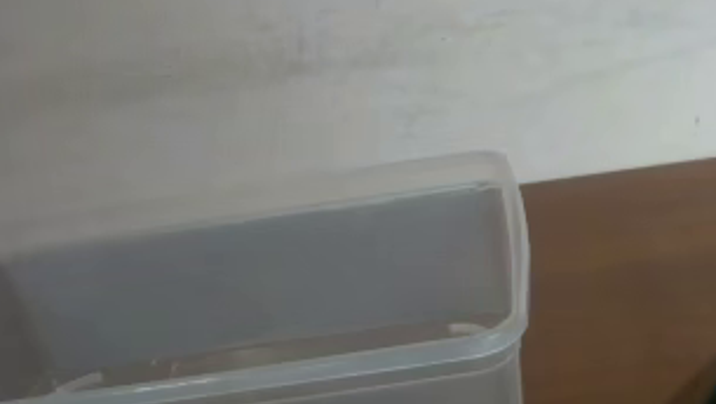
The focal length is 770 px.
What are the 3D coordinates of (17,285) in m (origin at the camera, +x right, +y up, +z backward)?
(-0.192, -0.050, -0.482)

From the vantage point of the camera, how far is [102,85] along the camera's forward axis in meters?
0.63

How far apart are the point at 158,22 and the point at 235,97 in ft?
0.24

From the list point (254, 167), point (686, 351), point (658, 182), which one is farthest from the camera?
point (254, 167)

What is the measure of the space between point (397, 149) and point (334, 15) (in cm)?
11.0

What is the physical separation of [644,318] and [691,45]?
24.4cm

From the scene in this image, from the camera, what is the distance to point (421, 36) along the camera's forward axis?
57.5 cm

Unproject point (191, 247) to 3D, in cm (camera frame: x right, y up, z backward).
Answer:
(-9.2, -2.7, -46.1)

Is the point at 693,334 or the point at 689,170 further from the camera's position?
the point at 689,170

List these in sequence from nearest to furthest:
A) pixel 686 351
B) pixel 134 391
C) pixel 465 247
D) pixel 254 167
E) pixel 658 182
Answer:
pixel 134 391
pixel 686 351
pixel 465 247
pixel 658 182
pixel 254 167

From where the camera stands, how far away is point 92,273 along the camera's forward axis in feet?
1.56

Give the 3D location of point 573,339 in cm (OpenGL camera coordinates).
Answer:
(12.0, -7.6, -40.9)

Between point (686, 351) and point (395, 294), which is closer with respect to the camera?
point (686, 351)

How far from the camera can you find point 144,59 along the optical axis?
612 millimetres

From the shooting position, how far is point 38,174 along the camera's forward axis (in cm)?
66.6

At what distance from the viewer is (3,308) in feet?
1.58

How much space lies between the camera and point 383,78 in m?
0.59

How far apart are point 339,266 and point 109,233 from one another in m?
0.13

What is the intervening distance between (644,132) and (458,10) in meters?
0.17

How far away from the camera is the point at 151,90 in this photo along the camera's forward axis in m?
0.62

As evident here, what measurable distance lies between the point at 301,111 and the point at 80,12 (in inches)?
6.46

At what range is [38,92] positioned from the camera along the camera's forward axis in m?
0.64

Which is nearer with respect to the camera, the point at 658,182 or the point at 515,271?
the point at 515,271
